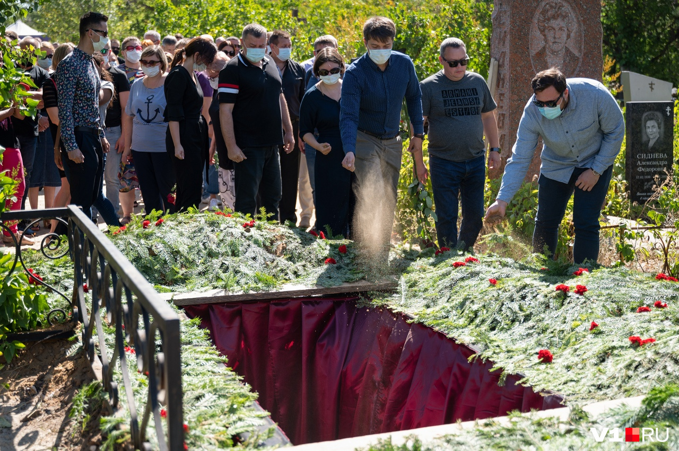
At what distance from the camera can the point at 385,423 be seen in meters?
3.73

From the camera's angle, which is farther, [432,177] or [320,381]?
[432,177]

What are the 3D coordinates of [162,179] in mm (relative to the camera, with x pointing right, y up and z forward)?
(-1655, 430, 6285)

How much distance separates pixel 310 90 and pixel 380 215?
121cm

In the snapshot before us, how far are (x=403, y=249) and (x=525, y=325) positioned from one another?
1.67m

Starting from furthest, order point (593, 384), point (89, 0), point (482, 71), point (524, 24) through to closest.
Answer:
point (89, 0)
point (482, 71)
point (524, 24)
point (593, 384)

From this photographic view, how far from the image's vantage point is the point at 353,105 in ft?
16.1

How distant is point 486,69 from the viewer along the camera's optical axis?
37.5ft

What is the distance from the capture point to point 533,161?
727cm

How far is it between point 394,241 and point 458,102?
2.23 meters

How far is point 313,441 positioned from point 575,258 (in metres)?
2.22

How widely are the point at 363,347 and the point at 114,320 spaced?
1.81 m

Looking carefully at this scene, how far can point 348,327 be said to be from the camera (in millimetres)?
4172

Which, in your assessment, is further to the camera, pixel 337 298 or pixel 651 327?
pixel 337 298

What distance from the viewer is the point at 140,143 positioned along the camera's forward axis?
622cm

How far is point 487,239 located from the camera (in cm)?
488

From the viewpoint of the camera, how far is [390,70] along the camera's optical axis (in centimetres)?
505

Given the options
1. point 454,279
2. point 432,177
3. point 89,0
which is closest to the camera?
point 454,279

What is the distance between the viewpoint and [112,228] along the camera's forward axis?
479 cm

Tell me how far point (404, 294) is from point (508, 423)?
1.71m

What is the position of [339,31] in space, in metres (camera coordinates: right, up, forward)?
(-0.01, 4.78, 16.58)

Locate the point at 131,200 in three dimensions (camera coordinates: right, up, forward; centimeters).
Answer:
(-228, 27, 738)
